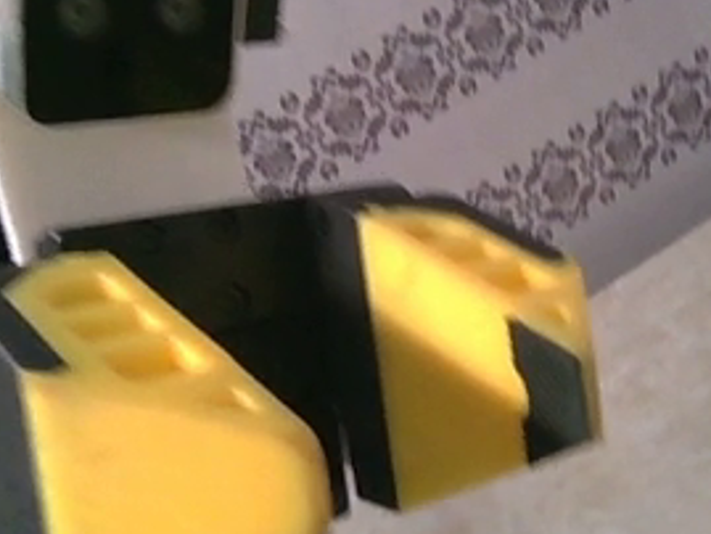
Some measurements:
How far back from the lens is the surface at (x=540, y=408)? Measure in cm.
The surface at (x=540, y=408) sits about 15.9 cm away.

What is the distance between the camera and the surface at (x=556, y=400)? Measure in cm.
Around 15.5 cm.

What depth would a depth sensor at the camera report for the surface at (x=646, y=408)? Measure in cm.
About 61.3 cm.

